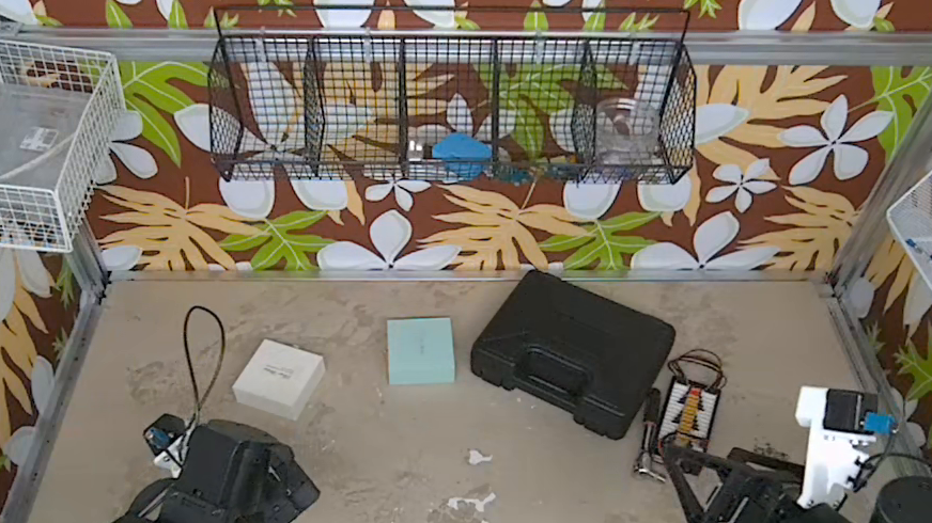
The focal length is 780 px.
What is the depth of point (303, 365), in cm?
109.2
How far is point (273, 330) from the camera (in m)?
1.165
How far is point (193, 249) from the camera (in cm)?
123.8
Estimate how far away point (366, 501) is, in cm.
98.8
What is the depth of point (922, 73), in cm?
100.2
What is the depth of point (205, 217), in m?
1.191
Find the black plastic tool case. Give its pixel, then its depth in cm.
(597, 358), 106.4 cm
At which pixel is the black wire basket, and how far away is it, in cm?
(406, 93), 99.0 cm
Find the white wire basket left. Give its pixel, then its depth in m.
(8, 145), 0.867 m
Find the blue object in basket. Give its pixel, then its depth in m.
(462, 156), 0.956 m
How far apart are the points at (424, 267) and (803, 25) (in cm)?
61.7
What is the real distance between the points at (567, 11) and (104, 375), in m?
0.800
